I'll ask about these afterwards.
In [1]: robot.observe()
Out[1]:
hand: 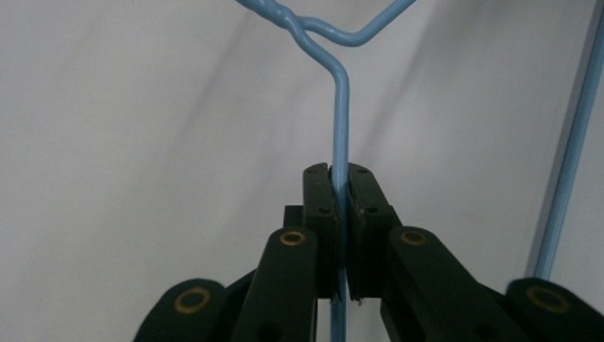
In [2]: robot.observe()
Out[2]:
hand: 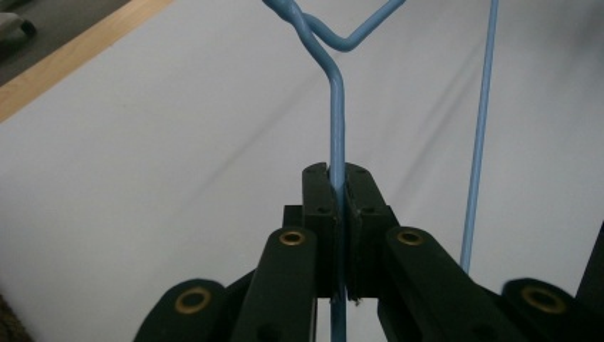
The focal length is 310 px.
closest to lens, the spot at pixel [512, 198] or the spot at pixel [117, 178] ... spot at pixel [512, 198]
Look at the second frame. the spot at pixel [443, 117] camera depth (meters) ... 0.277
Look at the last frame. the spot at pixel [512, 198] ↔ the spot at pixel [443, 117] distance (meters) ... 0.088
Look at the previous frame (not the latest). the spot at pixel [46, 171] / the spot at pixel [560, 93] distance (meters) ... 0.236
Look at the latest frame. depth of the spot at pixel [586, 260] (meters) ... 0.209
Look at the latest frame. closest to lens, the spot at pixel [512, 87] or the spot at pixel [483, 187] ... spot at pixel [483, 187]
